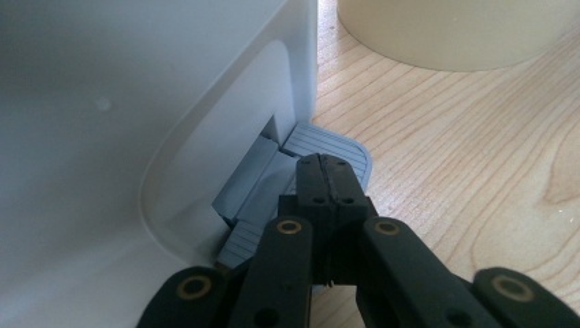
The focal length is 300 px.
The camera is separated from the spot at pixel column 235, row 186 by 10.8 centimeters.
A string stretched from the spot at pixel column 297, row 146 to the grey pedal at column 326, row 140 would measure 1.3 centimeters.
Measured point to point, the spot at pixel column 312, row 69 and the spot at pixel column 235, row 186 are 5.3 centimeters apart.
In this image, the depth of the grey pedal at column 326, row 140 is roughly 11.9 centimeters.
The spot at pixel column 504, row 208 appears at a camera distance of 11.6 centimeters.
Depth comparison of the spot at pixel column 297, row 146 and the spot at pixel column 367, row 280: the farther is the spot at pixel column 297, row 146.
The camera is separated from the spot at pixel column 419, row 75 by 15.6 centimeters.
